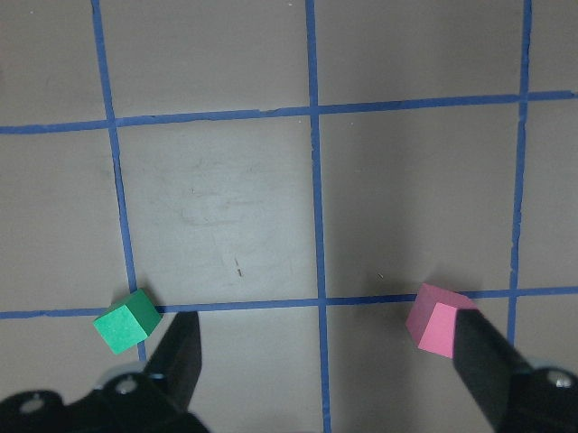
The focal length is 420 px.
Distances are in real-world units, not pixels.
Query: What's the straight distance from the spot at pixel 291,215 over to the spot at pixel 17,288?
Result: Approximately 36.5 centimeters
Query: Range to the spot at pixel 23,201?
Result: Approximately 51.7 centimeters
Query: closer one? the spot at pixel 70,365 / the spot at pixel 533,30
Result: The spot at pixel 533,30
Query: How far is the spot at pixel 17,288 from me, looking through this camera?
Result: Approximately 54.0 centimeters
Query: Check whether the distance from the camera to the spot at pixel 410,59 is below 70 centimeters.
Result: Yes
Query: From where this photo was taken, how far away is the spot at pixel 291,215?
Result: Approximately 51.4 centimeters
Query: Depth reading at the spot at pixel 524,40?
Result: Approximately 47.0 centimeters
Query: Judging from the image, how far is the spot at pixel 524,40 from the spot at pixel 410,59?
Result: Approximately 12.8 centimeters
